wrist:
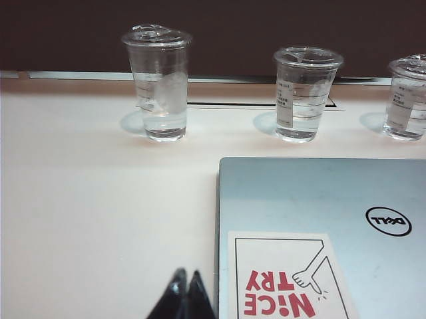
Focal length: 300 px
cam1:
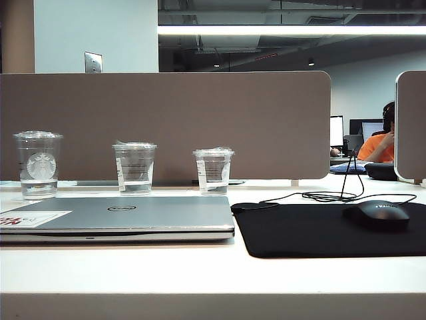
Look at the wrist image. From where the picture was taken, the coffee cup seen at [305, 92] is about 41.5 cm away.
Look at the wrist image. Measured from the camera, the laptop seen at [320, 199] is 32.0 cm away.
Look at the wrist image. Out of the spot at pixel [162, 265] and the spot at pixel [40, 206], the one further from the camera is the spot at pixel [40, 206].
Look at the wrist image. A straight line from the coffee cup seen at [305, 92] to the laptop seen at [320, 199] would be 16.5 cm long.
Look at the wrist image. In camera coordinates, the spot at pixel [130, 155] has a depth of 43.0 cm.
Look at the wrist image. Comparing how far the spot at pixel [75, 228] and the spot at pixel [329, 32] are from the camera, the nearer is the spot at pixel [75, 228].
